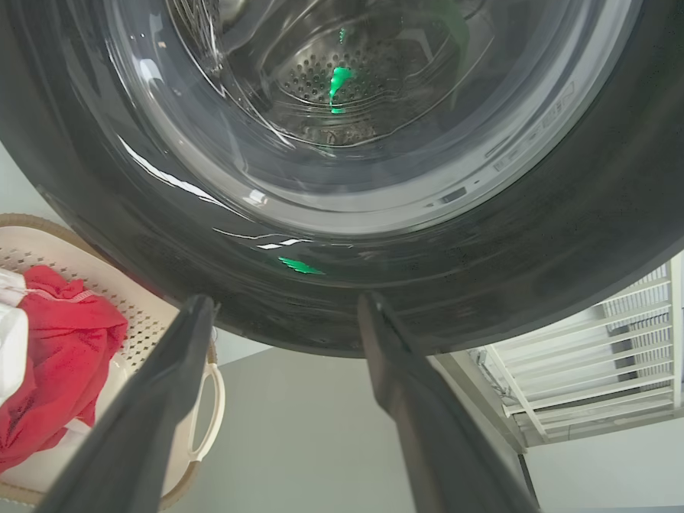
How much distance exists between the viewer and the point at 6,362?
0.825ft

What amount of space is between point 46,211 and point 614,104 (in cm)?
48.3

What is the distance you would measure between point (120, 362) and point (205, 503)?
230 mm

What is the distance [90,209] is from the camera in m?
0.255

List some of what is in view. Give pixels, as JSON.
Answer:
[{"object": "glass", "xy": [331, 76]}]

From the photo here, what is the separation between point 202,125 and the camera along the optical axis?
29.9 cm

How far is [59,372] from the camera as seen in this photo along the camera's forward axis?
0.297 meters

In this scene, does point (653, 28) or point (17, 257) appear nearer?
point (653, 28)

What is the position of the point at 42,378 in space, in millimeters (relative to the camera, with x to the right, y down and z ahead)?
(-258, 108, 287)

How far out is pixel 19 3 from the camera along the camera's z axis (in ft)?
0.617

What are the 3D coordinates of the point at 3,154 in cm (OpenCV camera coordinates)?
(-30.5, -9.3, 28.6)

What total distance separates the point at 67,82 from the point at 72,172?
0.063 m

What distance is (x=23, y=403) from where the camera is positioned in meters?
0.269

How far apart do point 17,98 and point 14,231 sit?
0.146 m

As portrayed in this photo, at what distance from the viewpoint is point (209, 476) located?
1.712 ft

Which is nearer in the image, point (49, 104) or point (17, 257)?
point (49, 104)

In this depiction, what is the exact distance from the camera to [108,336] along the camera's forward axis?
366 mm
